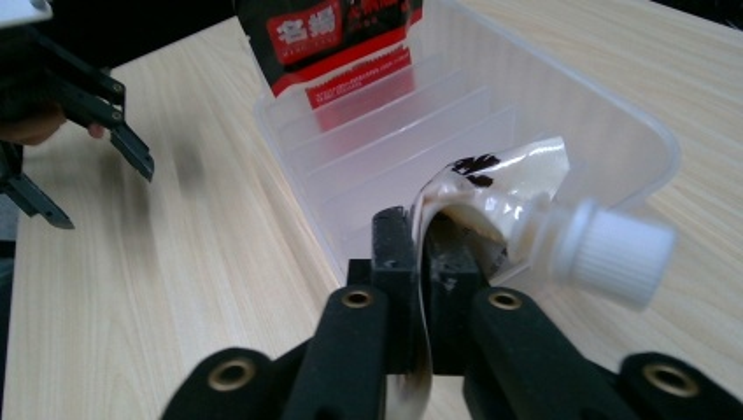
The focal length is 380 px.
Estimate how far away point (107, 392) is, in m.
0.222
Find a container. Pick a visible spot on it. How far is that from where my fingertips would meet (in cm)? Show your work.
Where the fingertips would meet: at (401, 232), depth ≈ 11.2 cm
Container: at (493, 98), depth ≈ 24.0 cm
Forward = object depth − fingertip depth = 24.0 − 11.2 = 12.8 cm
Right of the fingertips ≈ 6.8 cm
Down from the fingertips ≈ -7.7 cm
Straight-line distance = √(forward² + right² + down²) = √(12.8² + 6.8² + (-7.7)²) = 16.4 cm
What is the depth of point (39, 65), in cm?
25.2
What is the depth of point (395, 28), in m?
0.239
